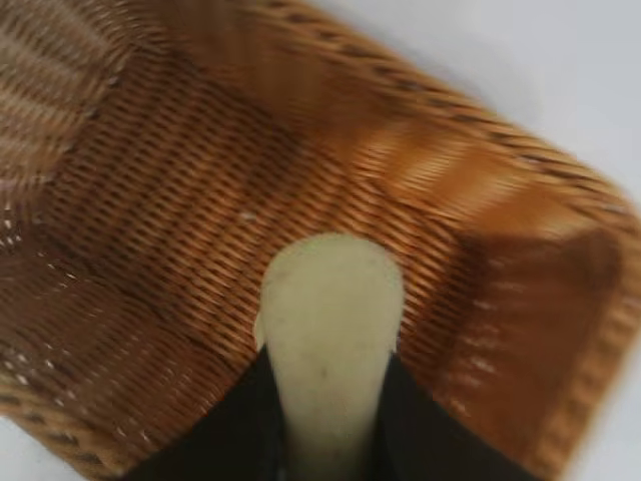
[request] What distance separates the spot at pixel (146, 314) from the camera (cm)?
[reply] 28.0 centimetres
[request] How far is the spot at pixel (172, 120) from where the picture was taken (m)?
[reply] 0.292 metres
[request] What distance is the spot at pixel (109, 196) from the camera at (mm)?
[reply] 288 millimetres
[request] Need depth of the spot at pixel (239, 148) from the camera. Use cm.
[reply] 29.1 centimetres
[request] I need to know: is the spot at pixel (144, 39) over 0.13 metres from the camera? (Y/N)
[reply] Y
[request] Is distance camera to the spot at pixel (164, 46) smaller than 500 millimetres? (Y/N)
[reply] Y
